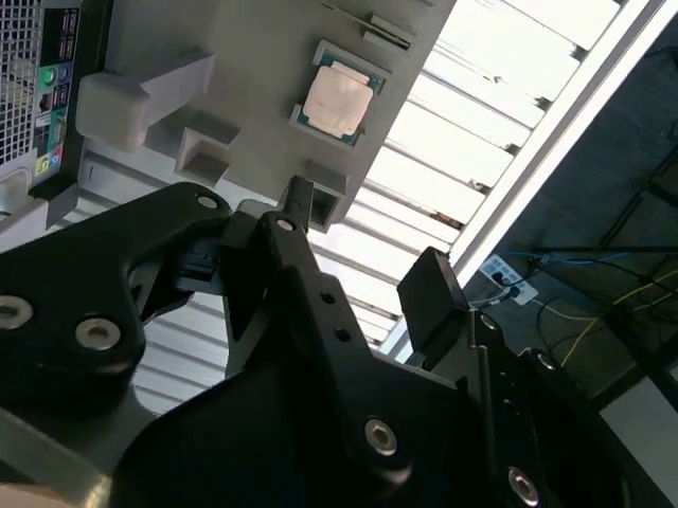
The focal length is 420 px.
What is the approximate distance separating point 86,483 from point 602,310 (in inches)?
65.66

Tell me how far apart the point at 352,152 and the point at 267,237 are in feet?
0.825

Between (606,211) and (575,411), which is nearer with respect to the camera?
(575,411)

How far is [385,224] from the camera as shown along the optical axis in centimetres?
38.3

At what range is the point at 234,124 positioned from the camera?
332 millimetres

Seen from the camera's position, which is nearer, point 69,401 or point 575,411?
point 69,401

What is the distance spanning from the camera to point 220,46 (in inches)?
11.94

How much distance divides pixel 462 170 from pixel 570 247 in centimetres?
110.5

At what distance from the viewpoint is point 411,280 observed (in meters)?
0.149

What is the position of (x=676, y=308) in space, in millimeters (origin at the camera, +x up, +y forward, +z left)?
(-194, 1418, -1160)

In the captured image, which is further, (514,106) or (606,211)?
(606,211)

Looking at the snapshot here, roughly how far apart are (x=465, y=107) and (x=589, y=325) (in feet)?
4.695

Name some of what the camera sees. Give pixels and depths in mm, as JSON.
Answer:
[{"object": "cpu", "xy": [339, 103], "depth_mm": 307}]

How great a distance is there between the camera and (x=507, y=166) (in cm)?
35.0

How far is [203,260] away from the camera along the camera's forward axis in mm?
105

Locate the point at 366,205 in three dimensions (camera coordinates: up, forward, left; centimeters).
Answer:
(4.1, 37.3, -2.5)

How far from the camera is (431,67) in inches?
12.28

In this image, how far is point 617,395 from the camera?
1.609 m
